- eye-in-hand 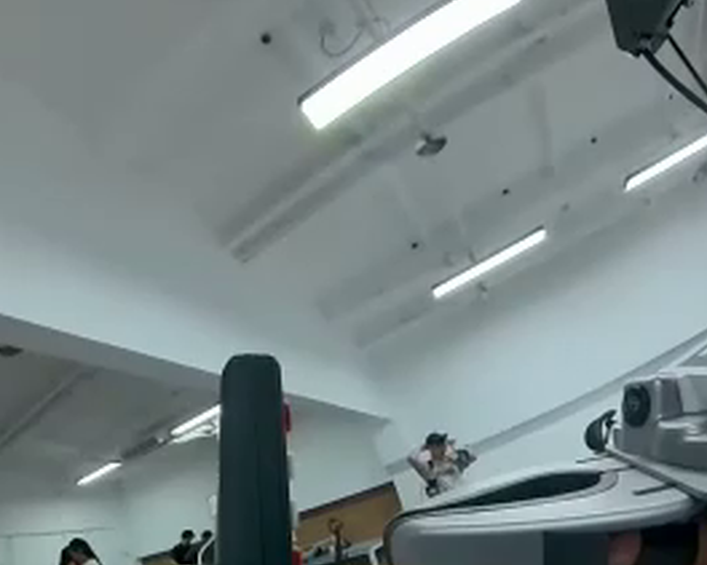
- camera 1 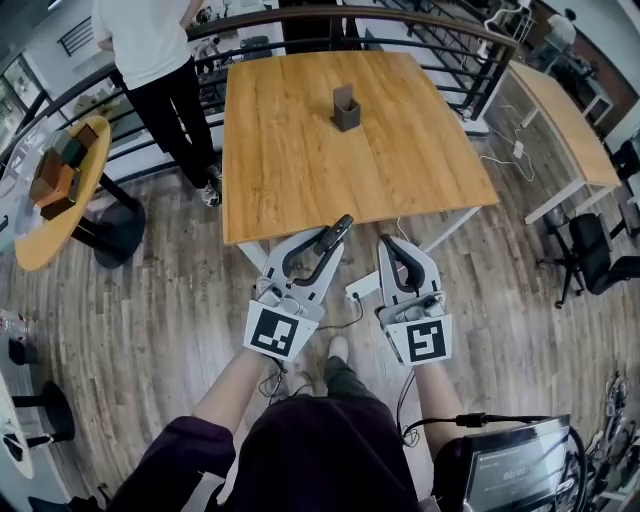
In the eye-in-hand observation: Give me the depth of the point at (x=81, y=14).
1.84 m.
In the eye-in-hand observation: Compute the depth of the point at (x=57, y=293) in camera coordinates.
1.69 m.
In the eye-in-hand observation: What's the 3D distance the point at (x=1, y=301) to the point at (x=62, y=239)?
0.58 m.
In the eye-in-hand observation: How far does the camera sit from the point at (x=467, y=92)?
3.27 m.
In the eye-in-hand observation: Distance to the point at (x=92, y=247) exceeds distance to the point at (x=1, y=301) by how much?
0.66 m.
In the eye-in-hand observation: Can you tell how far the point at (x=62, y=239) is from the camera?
1.86 m.
